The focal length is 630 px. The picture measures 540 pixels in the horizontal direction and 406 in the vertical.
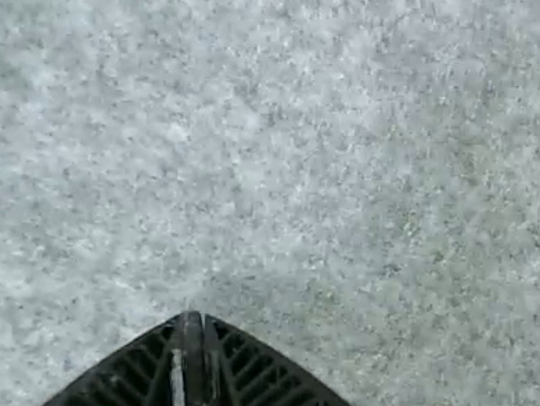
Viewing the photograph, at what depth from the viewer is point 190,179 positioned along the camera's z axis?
0.142 metres

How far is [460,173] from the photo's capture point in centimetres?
16.1

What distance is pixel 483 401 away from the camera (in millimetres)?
161

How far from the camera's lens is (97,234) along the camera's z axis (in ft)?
0.448

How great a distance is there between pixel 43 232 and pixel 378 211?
0.257 feet

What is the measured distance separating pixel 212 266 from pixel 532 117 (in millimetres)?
91

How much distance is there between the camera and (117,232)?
13.8 cm

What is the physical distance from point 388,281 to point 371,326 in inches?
0.45

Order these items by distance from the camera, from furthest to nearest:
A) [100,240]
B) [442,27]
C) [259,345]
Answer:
[442,27] > [100,240] > [259,345]

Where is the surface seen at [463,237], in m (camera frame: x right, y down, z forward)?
(0.048, 0.009, 0.161)

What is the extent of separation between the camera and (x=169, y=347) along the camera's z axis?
11.8 centimetres

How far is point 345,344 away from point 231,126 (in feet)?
0.192

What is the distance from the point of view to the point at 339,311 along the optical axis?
0.152 metres

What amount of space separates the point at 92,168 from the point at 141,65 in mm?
25

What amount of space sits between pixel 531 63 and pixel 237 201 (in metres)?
0.085

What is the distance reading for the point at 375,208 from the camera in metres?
0.155

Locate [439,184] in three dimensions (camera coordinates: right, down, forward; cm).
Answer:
(4.2, -0.4, 16.0)

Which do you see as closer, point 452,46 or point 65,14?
point 65,14

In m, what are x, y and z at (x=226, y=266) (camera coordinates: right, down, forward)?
(-0.010, 0.015, 0.144)

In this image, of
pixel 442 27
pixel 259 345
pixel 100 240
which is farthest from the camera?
pixel 442 27

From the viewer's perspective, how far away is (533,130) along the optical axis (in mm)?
168

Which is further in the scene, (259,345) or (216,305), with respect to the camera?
(216,305)

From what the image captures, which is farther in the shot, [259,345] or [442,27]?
[442,27]
